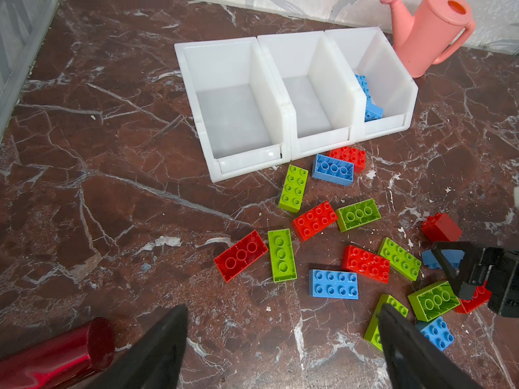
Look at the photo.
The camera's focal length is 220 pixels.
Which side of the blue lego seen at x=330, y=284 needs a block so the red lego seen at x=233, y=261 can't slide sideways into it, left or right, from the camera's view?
Left.
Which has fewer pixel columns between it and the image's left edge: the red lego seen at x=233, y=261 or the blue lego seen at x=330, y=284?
The red lego.
